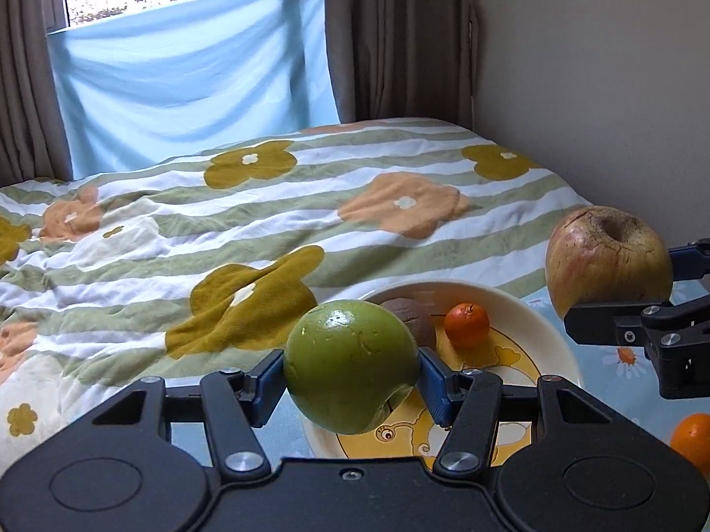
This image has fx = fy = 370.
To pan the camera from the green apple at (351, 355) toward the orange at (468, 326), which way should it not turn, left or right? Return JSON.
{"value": "left"}

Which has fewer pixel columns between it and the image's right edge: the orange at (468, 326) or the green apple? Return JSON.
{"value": "the orange"}

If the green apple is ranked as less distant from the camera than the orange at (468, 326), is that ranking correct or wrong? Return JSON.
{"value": "correct"}

